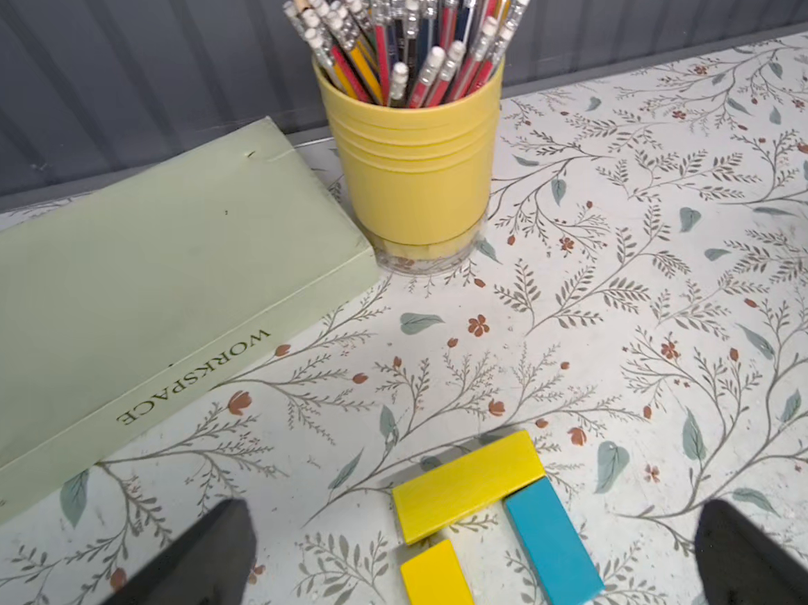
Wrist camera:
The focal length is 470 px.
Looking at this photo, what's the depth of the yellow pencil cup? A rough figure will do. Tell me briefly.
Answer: Close to 0.27 m.
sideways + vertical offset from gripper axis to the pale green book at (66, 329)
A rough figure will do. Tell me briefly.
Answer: Shift 0.26 m left and 0.09 m down.
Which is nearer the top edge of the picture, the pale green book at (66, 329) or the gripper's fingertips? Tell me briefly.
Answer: The pale green book at (66, 329) is nearer the top of the picture than the gripper's fingertips.
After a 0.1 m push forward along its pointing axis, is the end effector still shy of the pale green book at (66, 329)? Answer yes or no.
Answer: Yes
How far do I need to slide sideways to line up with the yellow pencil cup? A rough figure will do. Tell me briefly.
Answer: 0.03 m left, roughly.
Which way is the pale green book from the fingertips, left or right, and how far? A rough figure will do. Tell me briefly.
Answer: Close to 0.26 m left.
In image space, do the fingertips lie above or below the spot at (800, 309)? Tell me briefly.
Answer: The fingertips appear below the spot at (800, 309) in the photo.
